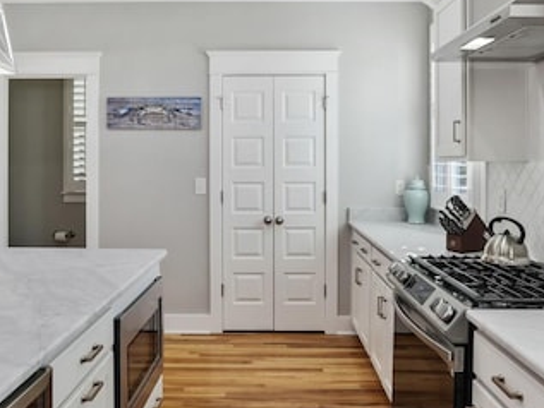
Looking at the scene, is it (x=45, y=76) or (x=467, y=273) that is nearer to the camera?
(x=467, y=273)

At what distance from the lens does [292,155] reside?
4022 mm

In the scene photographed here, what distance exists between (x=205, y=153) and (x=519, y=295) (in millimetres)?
2819

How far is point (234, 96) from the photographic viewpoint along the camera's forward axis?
3.98m

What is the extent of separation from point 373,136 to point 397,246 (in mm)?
1399

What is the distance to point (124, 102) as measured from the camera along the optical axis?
4.06m

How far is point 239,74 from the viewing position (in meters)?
3.96

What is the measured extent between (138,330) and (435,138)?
1912 millimetres

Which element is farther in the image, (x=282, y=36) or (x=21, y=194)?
(x=21, y=194)

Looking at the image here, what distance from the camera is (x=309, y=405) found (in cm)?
293

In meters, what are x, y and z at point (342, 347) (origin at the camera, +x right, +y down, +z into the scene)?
(0.53, 1.06, 3.84)

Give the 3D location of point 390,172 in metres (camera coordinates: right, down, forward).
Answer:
(0.96, -0.27, 4.07)

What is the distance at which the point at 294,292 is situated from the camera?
4114 millimetres

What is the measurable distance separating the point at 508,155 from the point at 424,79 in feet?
5.68

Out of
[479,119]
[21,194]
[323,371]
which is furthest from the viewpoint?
[21,194]

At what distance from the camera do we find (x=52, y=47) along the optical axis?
4059 mm

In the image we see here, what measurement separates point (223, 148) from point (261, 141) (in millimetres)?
308

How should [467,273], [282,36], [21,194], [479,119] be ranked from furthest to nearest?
[21,194] > [282,36] > [479,119] > [467,273]

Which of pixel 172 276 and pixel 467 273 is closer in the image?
pixel 467 273

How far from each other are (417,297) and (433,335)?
0.59ft

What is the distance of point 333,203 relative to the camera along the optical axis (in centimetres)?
405

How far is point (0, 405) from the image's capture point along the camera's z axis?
110 centimetres

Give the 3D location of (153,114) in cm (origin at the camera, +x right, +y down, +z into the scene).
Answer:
(-96, -74, 405)
